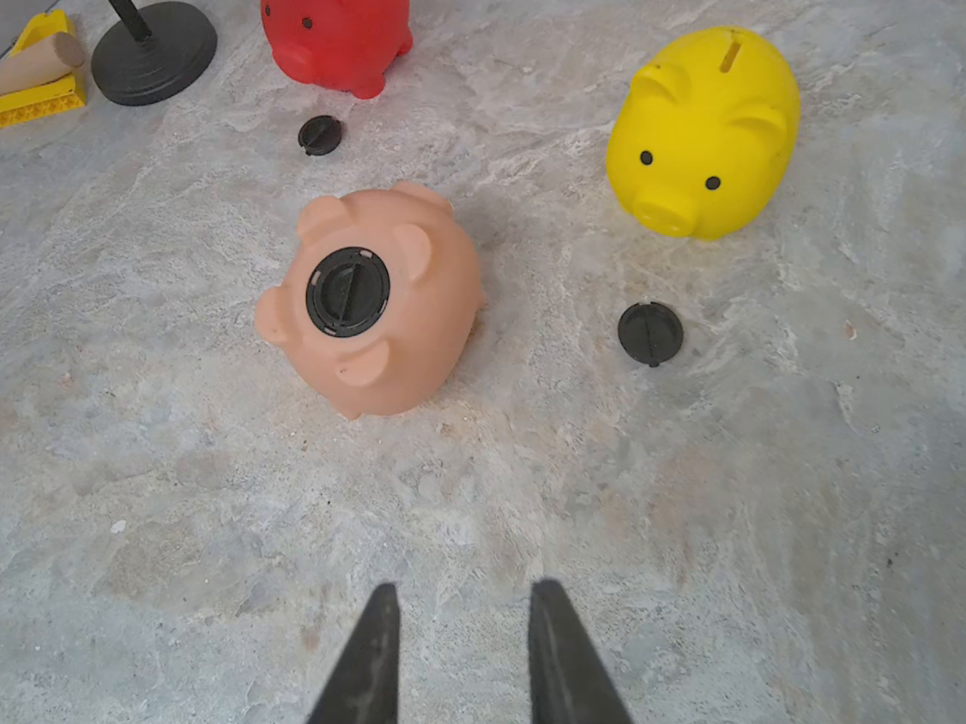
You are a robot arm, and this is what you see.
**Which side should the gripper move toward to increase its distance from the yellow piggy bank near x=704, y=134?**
left

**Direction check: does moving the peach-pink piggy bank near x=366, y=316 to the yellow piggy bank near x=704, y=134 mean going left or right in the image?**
right

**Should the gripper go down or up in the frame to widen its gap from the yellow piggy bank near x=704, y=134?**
down

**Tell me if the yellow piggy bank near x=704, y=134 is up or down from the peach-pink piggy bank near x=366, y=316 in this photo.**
up

